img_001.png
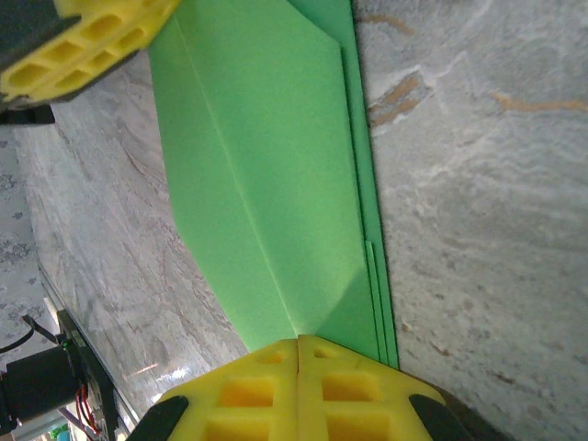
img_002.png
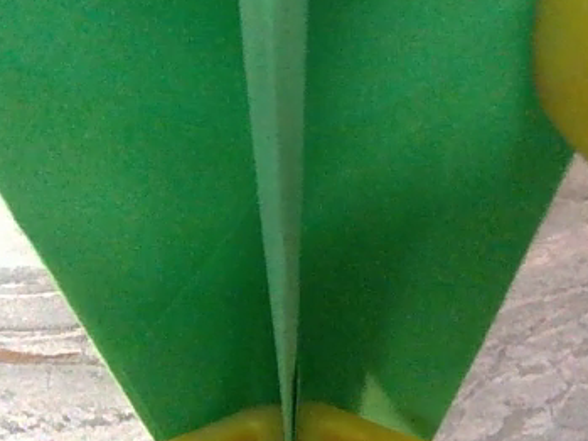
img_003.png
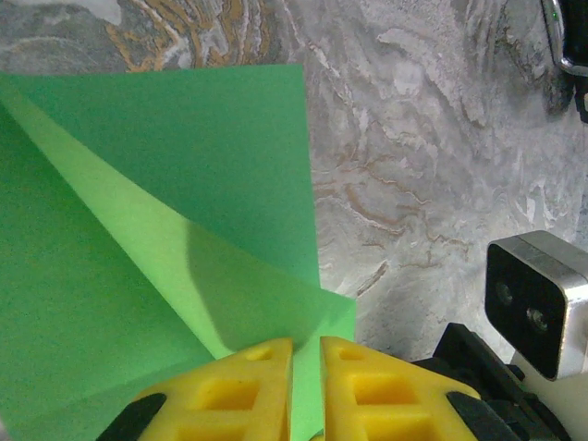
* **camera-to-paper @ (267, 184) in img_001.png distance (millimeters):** 89
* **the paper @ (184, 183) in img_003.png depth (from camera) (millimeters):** 88
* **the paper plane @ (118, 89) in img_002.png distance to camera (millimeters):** 90
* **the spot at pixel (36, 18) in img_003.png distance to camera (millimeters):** 73
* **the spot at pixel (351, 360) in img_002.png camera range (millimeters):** 104
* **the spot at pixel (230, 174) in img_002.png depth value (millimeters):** 96
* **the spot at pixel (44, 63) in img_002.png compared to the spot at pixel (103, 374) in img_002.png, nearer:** spot at pixel (44, 63) in img_002.png
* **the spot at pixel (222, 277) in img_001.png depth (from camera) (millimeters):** 121
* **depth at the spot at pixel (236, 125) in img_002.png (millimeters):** 93
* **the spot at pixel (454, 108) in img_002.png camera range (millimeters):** 94
